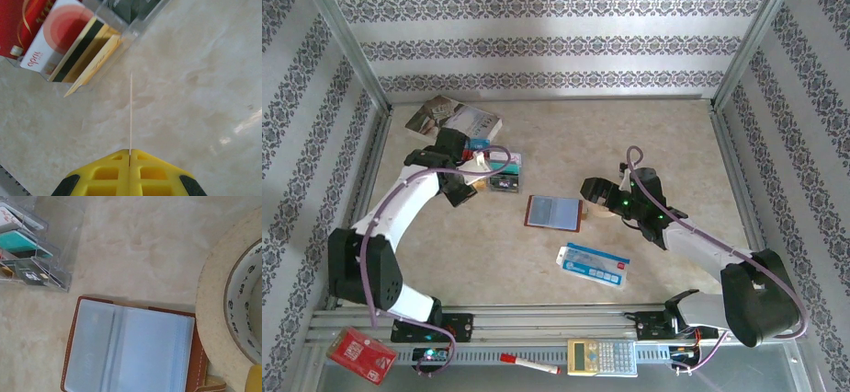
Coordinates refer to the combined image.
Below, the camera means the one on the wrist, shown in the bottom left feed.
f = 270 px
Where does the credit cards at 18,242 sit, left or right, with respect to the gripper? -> Left.
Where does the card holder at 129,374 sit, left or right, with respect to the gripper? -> Right.
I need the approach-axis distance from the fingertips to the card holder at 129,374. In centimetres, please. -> Around 9.8 centimeters.
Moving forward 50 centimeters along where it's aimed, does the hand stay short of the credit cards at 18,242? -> No.
